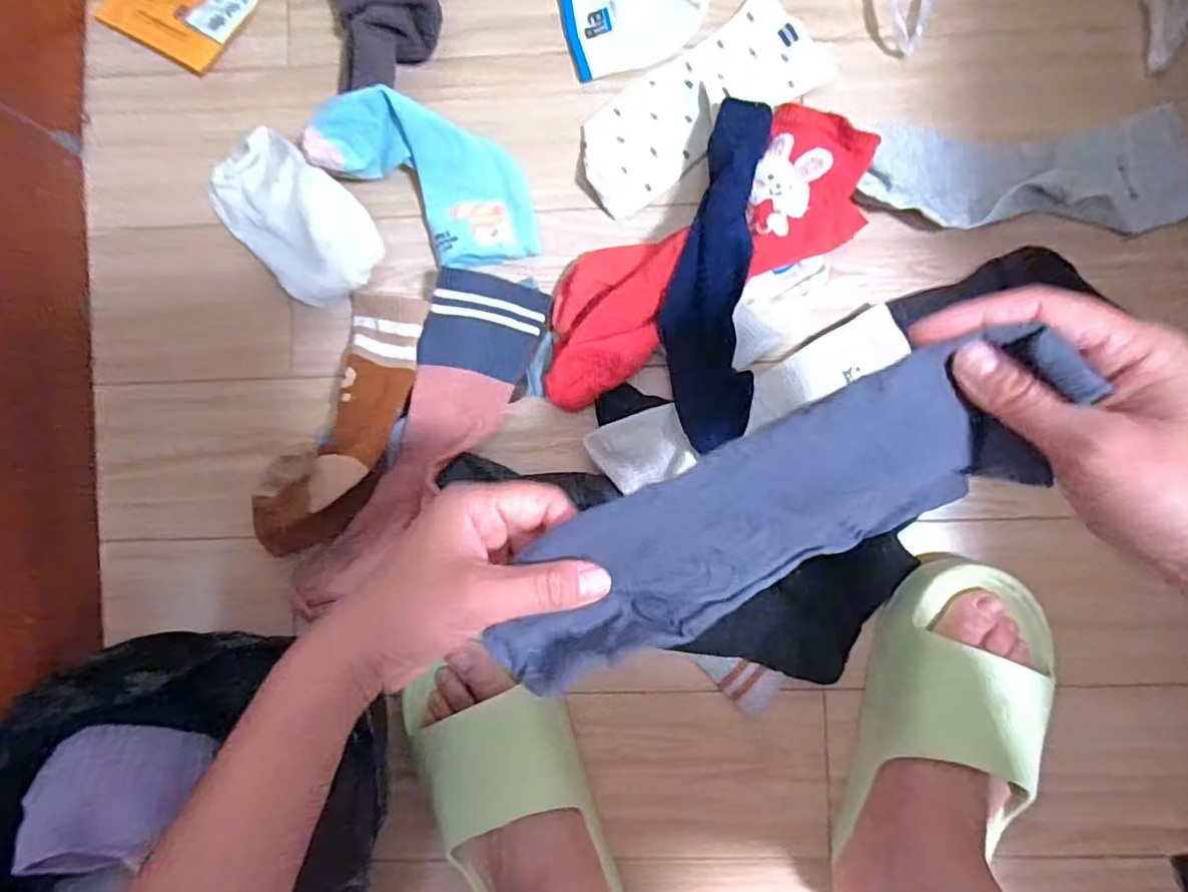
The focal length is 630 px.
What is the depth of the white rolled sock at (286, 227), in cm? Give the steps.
Opposite edges: (233, 150), (362, 287)
Physical size ≈ 14.2 cm
Apparent size = √((362 - 233)² + (287 - 150)²) = 188 px
Depth = focal length · physical size / apparent size = 630 · 14.2 / 188 = 47.6 cm
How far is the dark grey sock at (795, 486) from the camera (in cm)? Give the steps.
Opposite edges: (483, 640), (1092, 367)
Physical size ≈ 30.0 cm
Apparent size = √((1092 - 483)² + (640 - 367)²) = 667 px
Depth = focal length · physical size / apparent size = 630 · 30.0 / 667 = 28.3 cm
